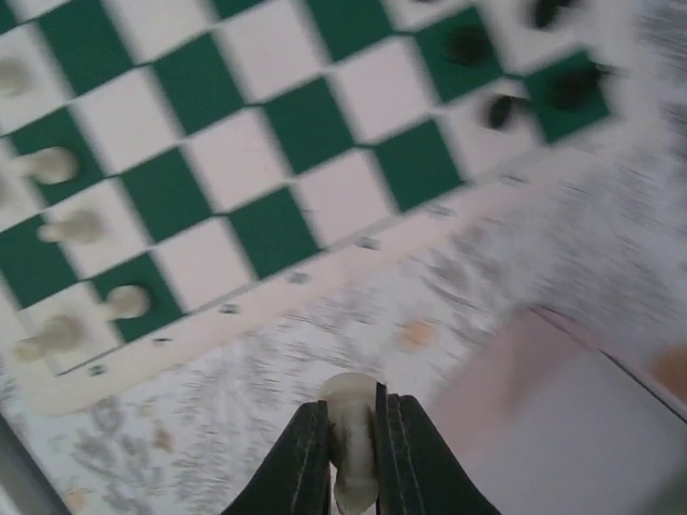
**the camera and the spot at 264,117 less than 5 inches apart? Reply YES or NO.**
NO

**Judge whether the spot at 558,112 lies more than 13 inches away from the camera. Reply YES or NO.**
NO

**From this vantage point, how far off is the spot at 102,98? I need it in inches.**
8.2 inches

**What depth would a depth sensor at the camera report for the spot at 97,29? I need it in inches.**
8.0 inches

**depth of the spot at 48,352
I need it in inches.**
9.0 inches

